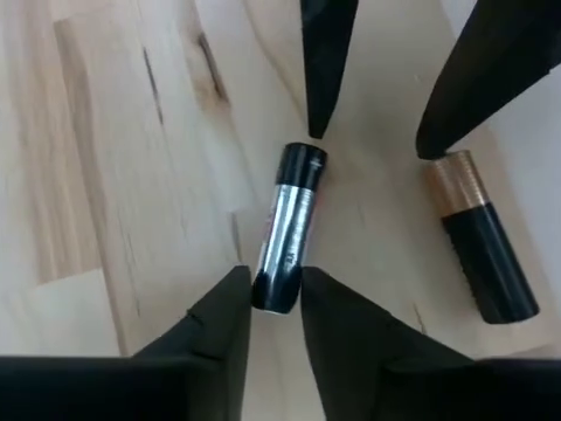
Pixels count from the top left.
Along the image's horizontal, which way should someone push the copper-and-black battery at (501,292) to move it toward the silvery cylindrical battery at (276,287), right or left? left
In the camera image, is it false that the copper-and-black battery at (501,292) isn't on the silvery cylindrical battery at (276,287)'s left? no
